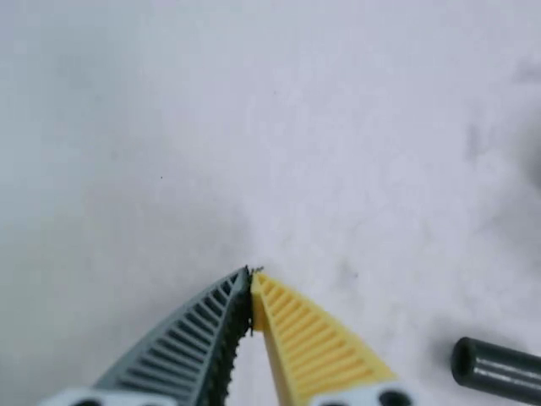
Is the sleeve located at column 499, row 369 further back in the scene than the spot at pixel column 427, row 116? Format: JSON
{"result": false}
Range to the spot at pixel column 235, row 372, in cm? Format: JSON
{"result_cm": 14.9}
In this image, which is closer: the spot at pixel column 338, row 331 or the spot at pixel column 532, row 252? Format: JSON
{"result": "spot at pixel column 338, row 331"}
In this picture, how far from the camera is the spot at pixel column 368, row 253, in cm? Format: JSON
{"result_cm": 16.2}
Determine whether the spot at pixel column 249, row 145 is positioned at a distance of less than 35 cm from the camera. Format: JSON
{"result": true}
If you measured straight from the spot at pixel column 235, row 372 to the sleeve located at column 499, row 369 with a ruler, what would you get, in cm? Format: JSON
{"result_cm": 9.7}
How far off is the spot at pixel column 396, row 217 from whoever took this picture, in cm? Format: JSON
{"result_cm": 16.5}
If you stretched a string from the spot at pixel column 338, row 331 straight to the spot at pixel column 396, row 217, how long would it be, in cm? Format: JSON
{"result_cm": 8.1}
